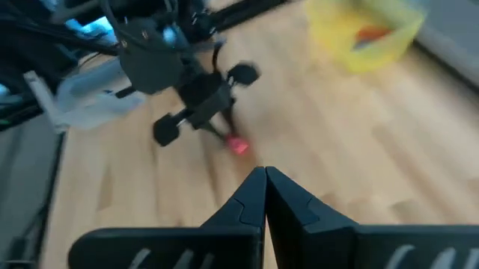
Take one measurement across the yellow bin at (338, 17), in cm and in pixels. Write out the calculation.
Physical span ≈ 17.9 cm
Edge pixels: (313, 36), (414, 36)
Apparent span = 414 - 313 = 101 px
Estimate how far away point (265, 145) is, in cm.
40.8
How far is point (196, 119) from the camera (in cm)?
33.8
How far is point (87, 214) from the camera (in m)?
0.431
